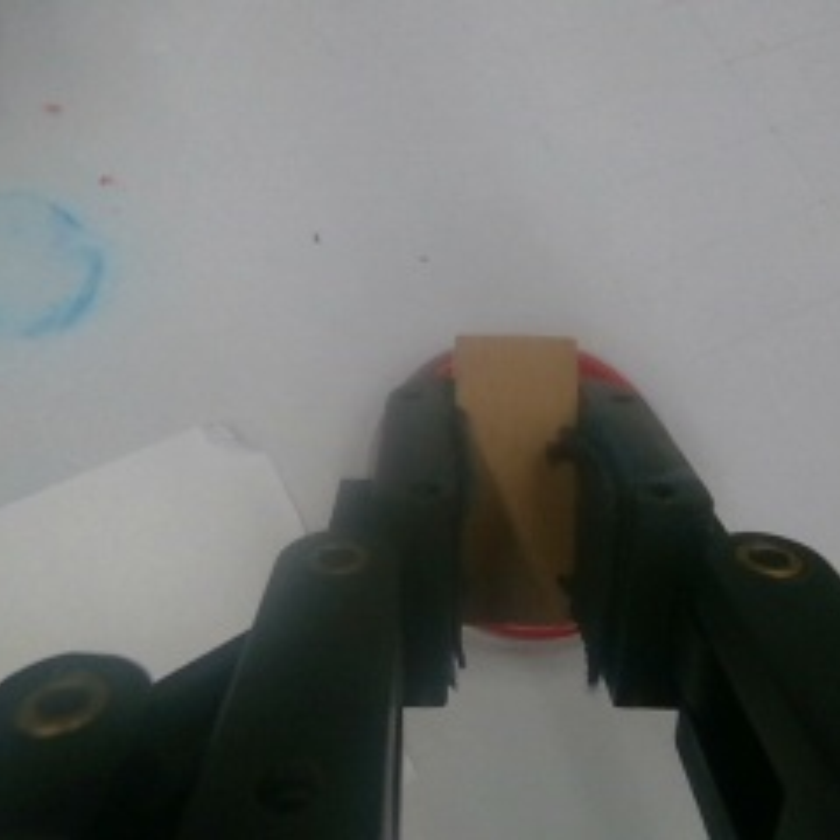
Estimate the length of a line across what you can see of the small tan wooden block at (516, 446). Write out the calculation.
Physical size: about 3.5 cm
Edges: (516, 337), (516, 621)
Size in the image = 621 - 337 = 284 px
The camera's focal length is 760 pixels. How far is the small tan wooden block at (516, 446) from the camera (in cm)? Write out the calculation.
Distance from the camera = focal length * physical size / size in the image = 760 * 3.5 / 284 = 9.4 cm
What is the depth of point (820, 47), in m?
0.271
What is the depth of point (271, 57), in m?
0.236
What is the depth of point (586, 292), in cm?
22.4
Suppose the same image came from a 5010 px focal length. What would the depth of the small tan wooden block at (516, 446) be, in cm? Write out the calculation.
Distance from the camera = focal length * physical size / size in the image = 5010 * 3.5 / 284 = 61.7 cm
